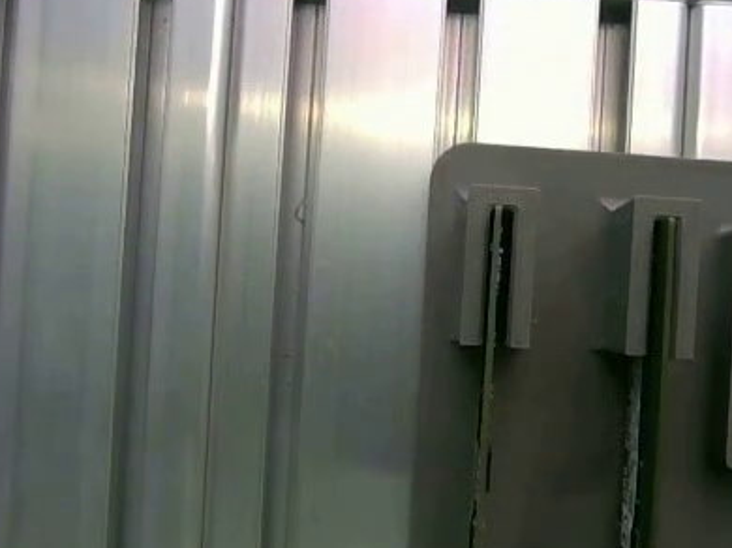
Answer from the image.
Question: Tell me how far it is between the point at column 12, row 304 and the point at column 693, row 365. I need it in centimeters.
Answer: Roughly 17.3 centimeters.

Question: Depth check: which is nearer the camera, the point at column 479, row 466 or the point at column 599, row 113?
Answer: The point at column 479, row 466.

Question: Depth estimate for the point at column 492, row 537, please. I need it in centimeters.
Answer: Roughly 17.6 centimeters.

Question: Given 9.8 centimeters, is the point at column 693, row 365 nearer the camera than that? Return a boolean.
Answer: False

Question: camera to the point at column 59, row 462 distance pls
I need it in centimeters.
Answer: Roughly 19.5 centimeters.

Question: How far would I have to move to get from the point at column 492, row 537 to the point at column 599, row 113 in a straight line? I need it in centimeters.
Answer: Roughly 11.2 centimeters.

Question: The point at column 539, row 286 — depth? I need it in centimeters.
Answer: Roughly 17.9 centimeters.

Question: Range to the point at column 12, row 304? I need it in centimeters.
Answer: Roughly 19.9 centimeters.

